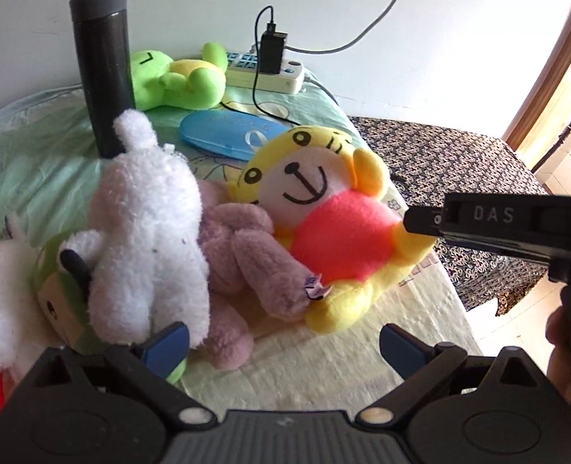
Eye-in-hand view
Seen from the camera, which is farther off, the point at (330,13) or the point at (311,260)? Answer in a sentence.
From the camera's viewpoint, the farther of the point at (330,13) and the point at (311,260) is the point at (330,13).

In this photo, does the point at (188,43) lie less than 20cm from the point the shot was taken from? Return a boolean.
false

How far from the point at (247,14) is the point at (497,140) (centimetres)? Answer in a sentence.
The segment joining the point at (497,140) and the point at (247,14) has a length of 99.6cm.

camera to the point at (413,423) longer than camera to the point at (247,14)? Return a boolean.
false

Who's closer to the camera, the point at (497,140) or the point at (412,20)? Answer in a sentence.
Of the point at (497,140) and the point at (412,20), the lower depth value goes to the point at (412,20).

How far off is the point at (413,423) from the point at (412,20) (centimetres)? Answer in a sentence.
The point at (413,423) lies at a distance from the point at (412,20) of about 77.6cm.

